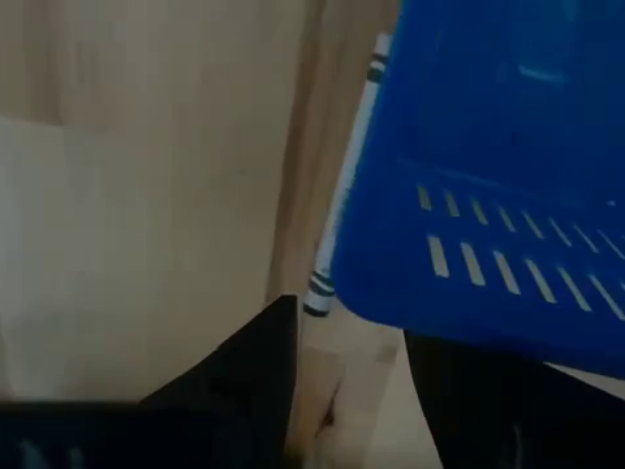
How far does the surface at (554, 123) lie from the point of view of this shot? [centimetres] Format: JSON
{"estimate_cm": 10.5}
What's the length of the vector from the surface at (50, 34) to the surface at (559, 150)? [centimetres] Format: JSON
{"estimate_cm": 13.6}
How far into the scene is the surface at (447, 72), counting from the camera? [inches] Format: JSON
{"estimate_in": 4.0}
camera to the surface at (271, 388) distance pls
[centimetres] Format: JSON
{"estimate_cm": 7.0}
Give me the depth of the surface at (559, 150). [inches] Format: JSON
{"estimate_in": 4.2}
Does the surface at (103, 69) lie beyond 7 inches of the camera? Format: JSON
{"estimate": false}
